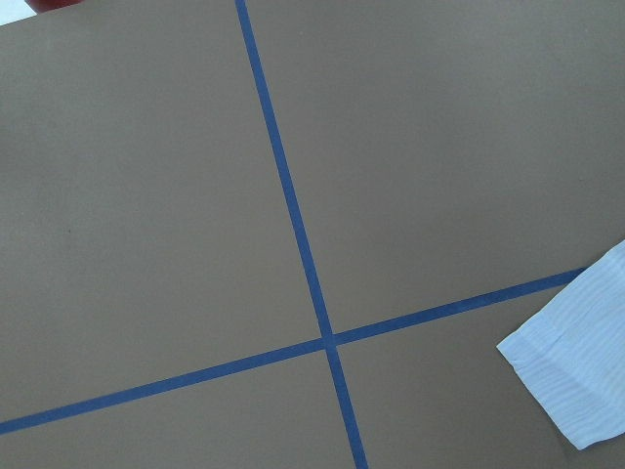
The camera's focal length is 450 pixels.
Checking: how far is the point at x=399, y=284 from my camera right now? Answer: Roughly 40.2 cm.
how far is the point at x=399, y=284 from the point at x=524, y=423 in real life Answer: Roughly 15.2 cm.
How far into the scene is the point at x=102, y=149, counting from the camera? Answer: Roughly 44.2 cm.
How much is the distance from the point at x=297, y=16 to the point at x=437, y=86? Answer: Roughly 15.7 cm.
What is the distance between the camera and the point at x=524, y=423? Answer: Roughly 37.6 cm.
